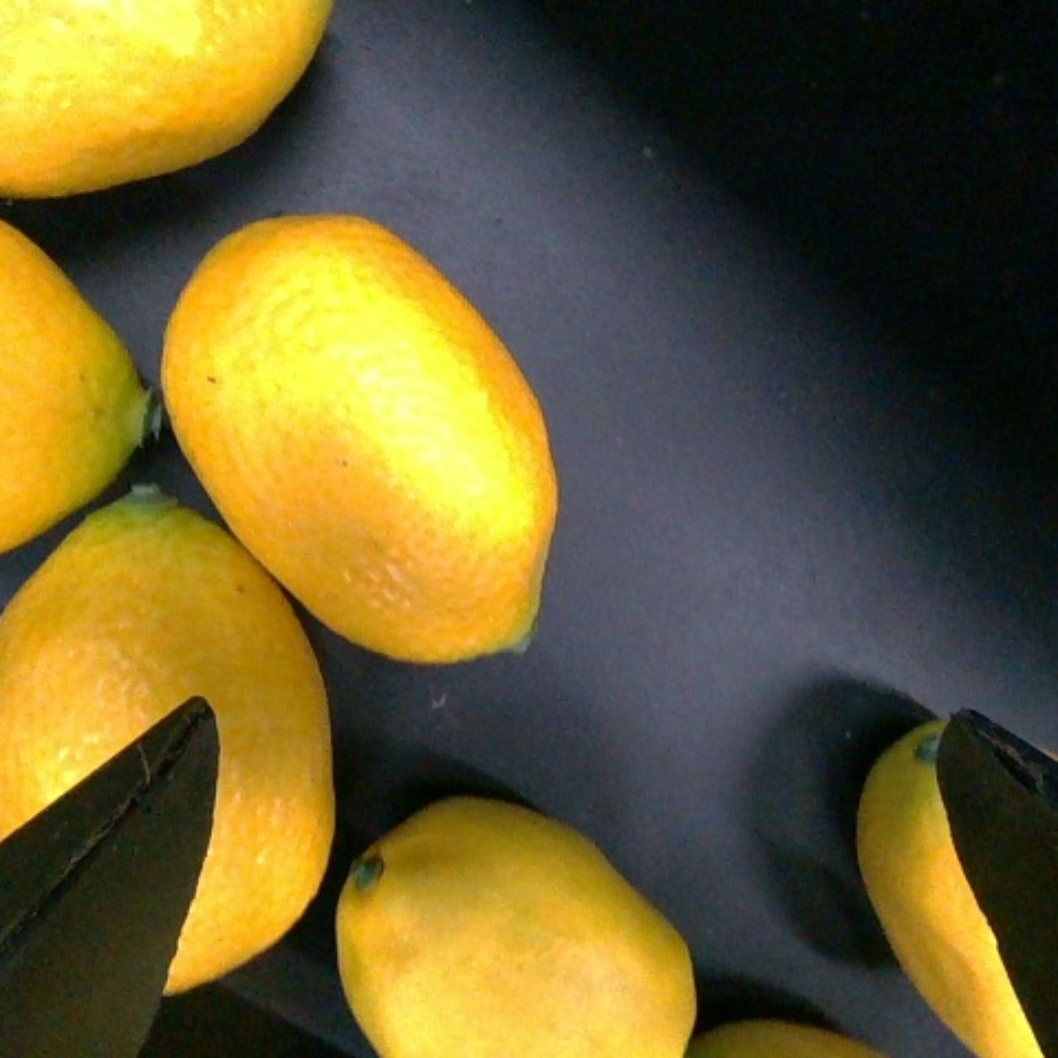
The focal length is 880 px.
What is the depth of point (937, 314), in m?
0.194
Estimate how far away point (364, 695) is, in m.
0.180
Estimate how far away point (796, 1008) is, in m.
0.212
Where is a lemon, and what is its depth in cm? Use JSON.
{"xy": [362, 430], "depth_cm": 12.3}
